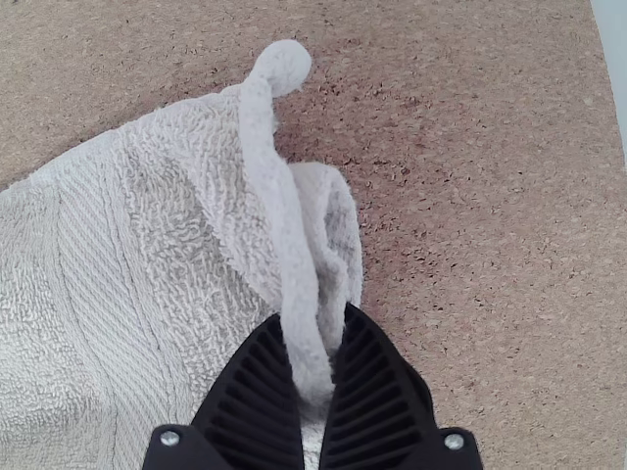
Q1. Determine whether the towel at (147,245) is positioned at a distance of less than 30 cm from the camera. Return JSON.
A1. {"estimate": true}

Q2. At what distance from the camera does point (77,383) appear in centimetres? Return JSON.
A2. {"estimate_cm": 12.8}

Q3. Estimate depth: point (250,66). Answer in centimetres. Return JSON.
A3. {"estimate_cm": 12.7}

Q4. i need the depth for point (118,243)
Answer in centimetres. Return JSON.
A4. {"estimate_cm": 12.5}

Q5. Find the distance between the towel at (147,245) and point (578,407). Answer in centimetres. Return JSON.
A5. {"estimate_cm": 11.9}

